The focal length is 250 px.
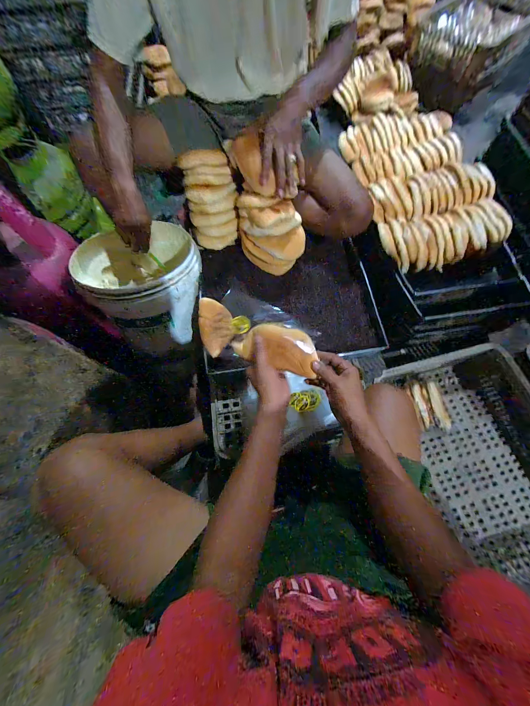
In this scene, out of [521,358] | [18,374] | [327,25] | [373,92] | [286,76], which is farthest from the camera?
[373,92]

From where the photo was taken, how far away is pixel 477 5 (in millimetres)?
1323

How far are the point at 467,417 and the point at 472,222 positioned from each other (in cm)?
62.2

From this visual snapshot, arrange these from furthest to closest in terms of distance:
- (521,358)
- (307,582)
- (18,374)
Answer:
1. (521,358)
2. (18,374)
3. (307,582)

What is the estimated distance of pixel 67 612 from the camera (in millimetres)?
380

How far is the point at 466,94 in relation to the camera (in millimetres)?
1266

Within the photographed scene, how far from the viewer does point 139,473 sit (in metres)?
0.554

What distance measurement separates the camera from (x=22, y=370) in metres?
0.365

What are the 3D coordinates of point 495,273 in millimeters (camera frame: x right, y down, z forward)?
(755, -259, 810)

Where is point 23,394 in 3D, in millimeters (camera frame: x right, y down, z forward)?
(-357, 61, 363)

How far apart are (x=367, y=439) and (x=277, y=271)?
1.641 ft

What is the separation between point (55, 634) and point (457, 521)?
92.3 centimetres

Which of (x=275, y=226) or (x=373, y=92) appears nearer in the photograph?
(x=275, y=226)

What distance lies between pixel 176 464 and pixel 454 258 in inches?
41.34

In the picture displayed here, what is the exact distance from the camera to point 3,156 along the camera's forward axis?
0.578 meters

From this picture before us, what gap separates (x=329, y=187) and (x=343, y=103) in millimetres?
1149

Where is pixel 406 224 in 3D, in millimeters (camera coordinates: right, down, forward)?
(445, -401, 774)

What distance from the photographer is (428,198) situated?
0.800 meters

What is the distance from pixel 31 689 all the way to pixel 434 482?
923mm

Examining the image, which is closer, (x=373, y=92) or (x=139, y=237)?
(x=139, y=237)

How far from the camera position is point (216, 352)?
0.629 metres

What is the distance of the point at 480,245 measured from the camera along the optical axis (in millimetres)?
786

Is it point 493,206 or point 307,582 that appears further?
point 493,206
